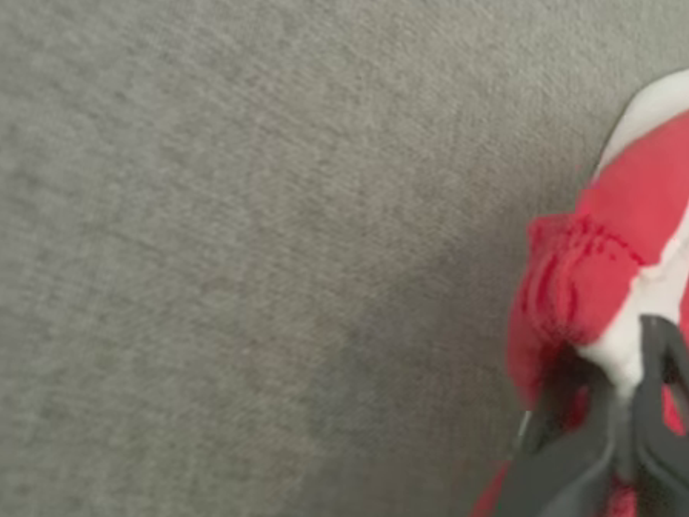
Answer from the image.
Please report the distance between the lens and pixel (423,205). Around 0.144 m.
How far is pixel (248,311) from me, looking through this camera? Pixel (248,311) sits about 0.118 m away.
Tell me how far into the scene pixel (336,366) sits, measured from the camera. The camera is 0.125 m from pixel (336,366).
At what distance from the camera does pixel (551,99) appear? Estimated at 0.180 m.
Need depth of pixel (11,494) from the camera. 0.096 m or so.
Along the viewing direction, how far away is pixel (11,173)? Around 0.104 m.
